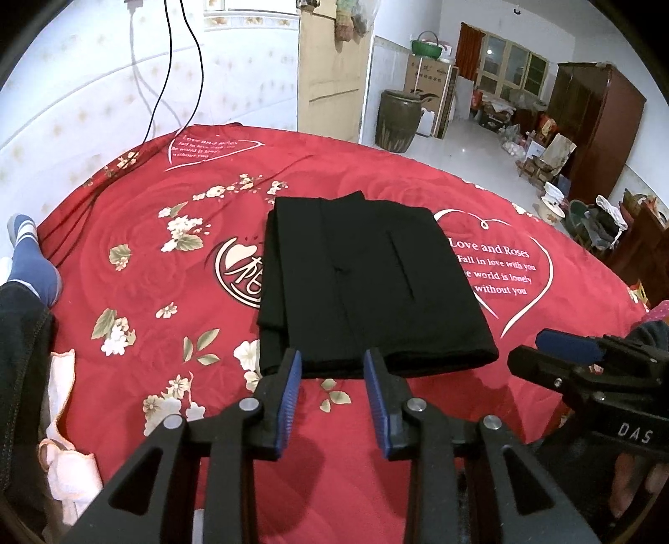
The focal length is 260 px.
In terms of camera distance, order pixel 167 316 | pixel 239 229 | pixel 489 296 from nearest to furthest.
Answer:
pixel 167 316
pixel 489 296
pixel 239 229

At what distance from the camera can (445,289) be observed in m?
0.23

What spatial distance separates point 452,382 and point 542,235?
1.266 feet

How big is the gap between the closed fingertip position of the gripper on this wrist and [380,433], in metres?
0.06

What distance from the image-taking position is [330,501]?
0.449ft

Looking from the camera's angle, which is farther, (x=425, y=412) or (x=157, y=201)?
(x=157, y=201)

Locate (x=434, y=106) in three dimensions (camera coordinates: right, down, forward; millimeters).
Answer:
(1056, -1836, 1975)

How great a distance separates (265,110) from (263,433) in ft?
2.95

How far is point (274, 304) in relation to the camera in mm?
212

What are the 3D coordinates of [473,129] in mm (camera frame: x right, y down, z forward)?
(2167, -2388, 2896)

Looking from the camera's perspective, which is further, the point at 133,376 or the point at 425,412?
the point at 133,376

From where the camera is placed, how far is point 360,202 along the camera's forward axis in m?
0.30

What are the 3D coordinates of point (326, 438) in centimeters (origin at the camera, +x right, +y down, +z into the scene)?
(-0.2, 11.2, 16.7)

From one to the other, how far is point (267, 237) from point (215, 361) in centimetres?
14.2

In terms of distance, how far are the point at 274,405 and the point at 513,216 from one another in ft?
1.68

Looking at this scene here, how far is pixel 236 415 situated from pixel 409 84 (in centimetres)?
294.4

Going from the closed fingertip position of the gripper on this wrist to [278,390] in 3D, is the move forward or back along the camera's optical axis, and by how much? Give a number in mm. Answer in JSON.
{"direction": "back", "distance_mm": 42}

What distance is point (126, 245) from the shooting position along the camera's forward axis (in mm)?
263

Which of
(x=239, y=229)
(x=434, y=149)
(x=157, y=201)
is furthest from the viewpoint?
(x=434, y=149)

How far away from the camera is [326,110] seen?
105.2cm

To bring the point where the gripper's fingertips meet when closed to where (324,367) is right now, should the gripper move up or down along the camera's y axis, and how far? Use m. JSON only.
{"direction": "down", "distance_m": 0.025}

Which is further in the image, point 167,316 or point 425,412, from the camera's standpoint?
point 167,316

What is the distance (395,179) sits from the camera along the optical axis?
385 mm

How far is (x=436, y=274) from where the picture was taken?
239 millimetres

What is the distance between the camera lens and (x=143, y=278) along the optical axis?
237 mm

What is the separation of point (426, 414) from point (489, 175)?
99.01 inches

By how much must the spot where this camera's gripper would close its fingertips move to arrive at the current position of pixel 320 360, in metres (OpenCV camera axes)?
(-0.006, 0.018, 0.049)
